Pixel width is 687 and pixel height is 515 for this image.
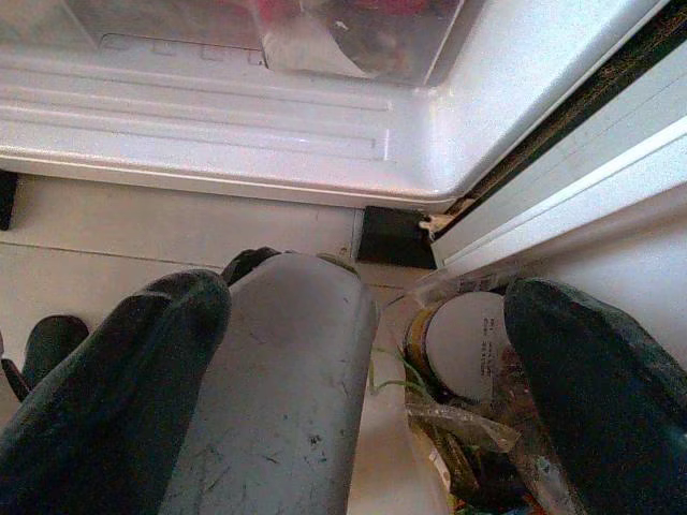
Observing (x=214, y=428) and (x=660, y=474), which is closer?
(x=660, y=474)

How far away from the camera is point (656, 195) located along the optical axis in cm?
14.0

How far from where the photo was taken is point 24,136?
0.446 metres

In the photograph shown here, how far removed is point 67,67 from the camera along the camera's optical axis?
409 millimetres

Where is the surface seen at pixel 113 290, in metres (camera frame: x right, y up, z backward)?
(-0.289, -0.047, -0.542)

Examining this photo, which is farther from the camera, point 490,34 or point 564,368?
point 490,34

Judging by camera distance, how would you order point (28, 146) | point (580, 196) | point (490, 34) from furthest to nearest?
point (28, 146) → point (490, 34) → point (580, 196)

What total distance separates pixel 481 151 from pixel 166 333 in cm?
31.9

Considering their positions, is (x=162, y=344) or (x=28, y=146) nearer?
(x=162, y=344)

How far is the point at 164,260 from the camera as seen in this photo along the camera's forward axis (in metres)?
0.537

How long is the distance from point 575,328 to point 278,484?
6.7cm

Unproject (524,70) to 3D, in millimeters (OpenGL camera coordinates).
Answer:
(111, 112, -265)

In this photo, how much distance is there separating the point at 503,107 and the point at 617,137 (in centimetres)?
14.6

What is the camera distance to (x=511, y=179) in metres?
0.283

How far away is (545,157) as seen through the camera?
0.229 m

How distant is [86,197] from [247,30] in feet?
0.982

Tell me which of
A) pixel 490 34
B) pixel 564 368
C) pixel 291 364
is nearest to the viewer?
pixel 564 368

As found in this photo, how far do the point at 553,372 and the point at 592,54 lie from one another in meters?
0.179

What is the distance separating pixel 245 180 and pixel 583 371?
422 millimetres

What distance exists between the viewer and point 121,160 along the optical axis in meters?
0.445

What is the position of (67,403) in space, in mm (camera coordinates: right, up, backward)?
(-37, -20, -58)

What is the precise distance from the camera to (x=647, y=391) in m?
0.063

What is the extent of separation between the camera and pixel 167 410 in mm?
75
